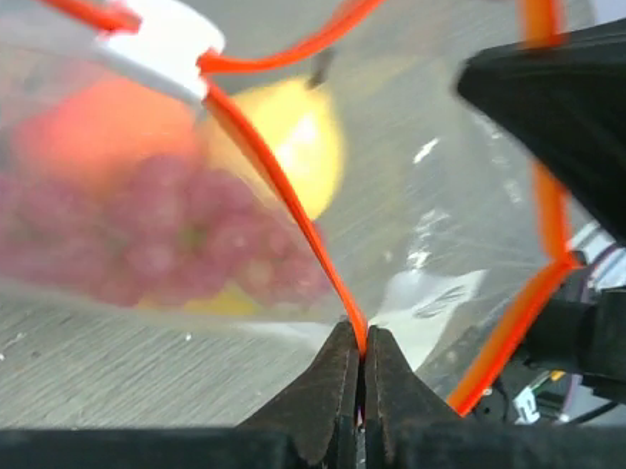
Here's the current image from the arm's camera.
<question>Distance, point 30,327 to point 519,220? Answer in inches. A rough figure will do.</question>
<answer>15 in.</answer>
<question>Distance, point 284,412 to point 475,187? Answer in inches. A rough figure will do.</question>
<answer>16 in.</answer>
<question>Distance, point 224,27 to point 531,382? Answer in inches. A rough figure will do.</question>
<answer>16 in.</answer>
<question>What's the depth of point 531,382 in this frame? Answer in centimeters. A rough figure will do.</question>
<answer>50 cm.</answer>
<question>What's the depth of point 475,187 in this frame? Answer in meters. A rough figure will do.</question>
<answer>0.47 m.</answer>
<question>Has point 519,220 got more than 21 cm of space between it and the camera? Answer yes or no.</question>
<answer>Yes.</answer>
